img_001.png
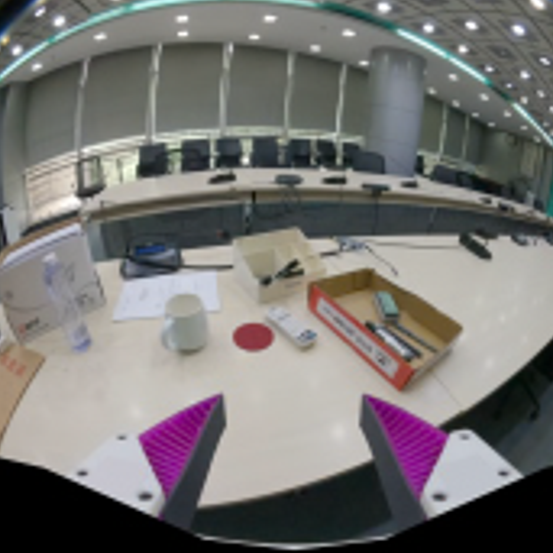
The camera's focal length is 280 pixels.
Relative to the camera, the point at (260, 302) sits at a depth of 72 cm.
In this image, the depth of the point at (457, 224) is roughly 288 cm.
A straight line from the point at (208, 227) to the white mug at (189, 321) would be 177 cm long.
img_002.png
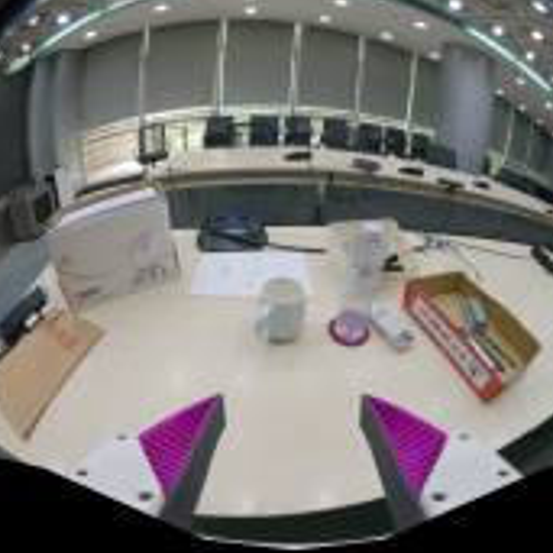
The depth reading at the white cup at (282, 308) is 49 cm.
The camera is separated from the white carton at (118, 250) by 57 cm.
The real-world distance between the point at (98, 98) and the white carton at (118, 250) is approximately 519 cm.
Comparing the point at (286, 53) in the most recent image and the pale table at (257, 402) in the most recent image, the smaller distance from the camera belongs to the pale table at (257, 402) in the most recent image.
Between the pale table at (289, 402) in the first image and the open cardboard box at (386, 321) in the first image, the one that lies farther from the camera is the open cardboard box.
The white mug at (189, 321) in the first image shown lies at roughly 52 cm from the camera.
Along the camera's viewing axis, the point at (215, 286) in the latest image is 68 cm out.
